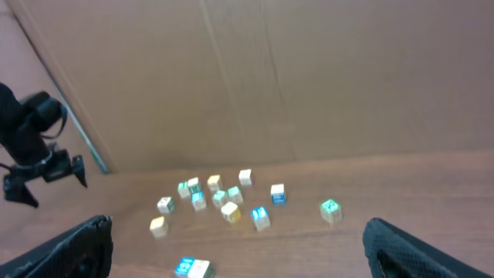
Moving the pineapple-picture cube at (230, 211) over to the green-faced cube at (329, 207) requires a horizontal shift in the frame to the right.
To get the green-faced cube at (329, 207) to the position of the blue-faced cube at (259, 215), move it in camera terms 13 cm left, 3 cm down and 4 cm forward.
